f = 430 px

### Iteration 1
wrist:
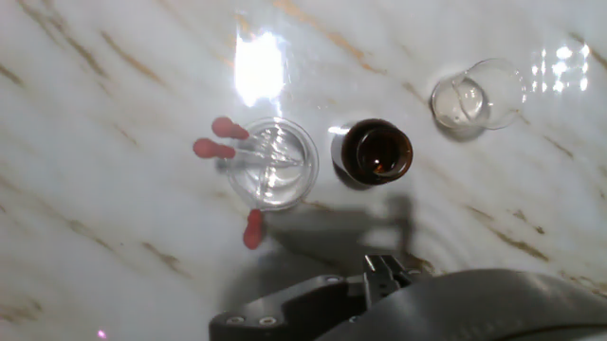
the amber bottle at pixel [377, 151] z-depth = 32.7 centimeters.
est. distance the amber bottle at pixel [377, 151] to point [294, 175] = 11.6 centimeters.

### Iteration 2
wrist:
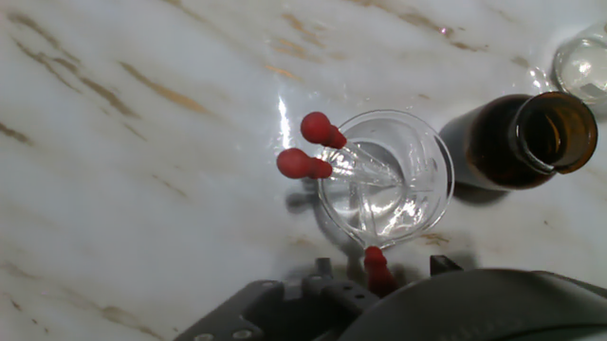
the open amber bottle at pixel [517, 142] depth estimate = 21.5 centimeters.

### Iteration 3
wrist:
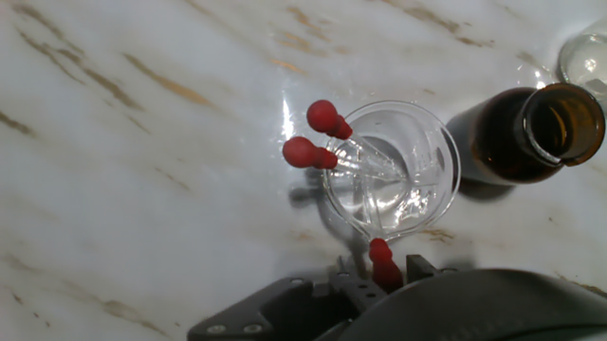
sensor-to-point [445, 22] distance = 32.0 centimeters.
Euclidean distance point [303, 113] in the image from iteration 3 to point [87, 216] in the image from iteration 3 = 16.8 centimeters.
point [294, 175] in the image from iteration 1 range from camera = 42.0 centimeters.
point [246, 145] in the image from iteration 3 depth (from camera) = 30.9 centimeters.
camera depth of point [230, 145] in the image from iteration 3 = 30.8 centimeters.
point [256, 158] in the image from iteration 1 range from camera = 41.5 centimeters.
